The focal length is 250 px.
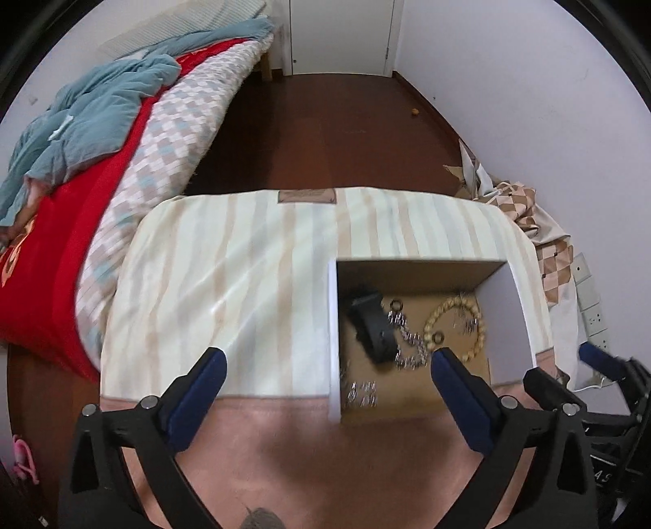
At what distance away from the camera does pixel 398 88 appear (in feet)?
4.949

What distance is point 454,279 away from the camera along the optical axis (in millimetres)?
229

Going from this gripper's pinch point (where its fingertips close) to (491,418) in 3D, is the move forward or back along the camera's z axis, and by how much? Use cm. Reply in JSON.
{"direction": "back", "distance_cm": 7.1}

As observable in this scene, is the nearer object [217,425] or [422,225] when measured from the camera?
[217,425]

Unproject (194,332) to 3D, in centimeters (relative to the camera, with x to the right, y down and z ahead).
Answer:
(-13.6, 5.7, 22.6)

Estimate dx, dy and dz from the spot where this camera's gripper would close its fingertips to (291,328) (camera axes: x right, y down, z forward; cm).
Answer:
(-3.4, 1.5, 10.5)

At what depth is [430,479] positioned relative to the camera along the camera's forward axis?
0.555 feet

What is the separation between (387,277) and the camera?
220 mm

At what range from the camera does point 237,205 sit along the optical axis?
0.304m

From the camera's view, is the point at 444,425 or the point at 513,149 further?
the point at 513,149

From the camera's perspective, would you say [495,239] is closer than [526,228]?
Yes

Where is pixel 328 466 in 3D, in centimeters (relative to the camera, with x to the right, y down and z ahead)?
(0.1, 17.4, 17.9)

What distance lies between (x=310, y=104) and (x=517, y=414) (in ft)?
5.441

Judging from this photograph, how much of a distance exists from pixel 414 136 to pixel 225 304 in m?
1.345

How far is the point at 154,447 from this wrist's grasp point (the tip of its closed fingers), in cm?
9.9

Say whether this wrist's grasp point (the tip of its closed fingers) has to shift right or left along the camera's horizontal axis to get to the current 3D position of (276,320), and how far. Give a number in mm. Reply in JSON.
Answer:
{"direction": "left", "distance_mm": 48}

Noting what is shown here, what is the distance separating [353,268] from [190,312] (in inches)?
6.90

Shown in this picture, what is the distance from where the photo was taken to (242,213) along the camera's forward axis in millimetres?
297

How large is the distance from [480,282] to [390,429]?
0.180 m

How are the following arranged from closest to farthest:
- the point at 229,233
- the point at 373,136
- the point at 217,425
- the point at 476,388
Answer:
the point at 476,388 → the point at 217,425 → the point at 229,233 → the point at 373,136

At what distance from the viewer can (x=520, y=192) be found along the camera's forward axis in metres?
0.549

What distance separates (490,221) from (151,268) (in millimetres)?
462

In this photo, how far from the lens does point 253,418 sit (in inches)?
7.74

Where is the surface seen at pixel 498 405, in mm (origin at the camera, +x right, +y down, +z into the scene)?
(61, 46, 64)

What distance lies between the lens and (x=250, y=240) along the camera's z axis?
0.274 metres

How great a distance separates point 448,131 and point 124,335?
1.616 metres

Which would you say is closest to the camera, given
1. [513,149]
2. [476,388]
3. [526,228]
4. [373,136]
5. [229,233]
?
[476,388]
